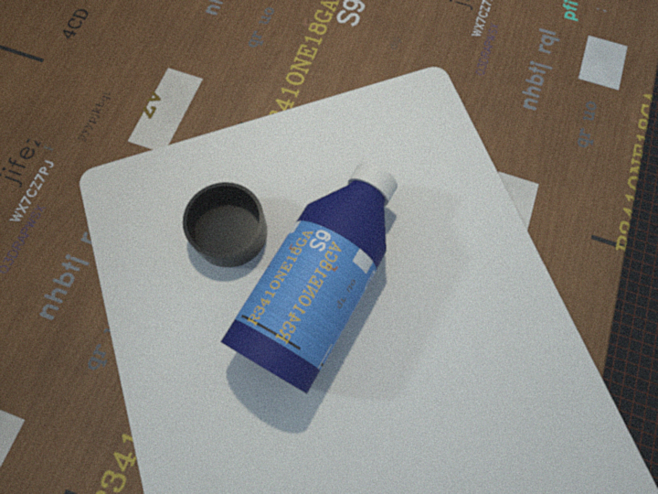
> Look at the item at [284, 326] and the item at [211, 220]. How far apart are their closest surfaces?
0.7 inches
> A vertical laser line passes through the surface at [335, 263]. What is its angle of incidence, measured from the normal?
18°
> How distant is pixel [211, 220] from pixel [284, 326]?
4.4 inches
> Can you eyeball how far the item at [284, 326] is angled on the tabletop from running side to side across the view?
60°
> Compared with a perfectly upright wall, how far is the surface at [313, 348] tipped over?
43°
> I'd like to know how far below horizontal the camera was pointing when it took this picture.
72°
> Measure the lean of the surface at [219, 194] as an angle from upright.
1°
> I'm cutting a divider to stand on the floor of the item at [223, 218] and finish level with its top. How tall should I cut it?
0.8 inches
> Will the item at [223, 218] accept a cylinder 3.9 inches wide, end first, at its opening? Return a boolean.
false
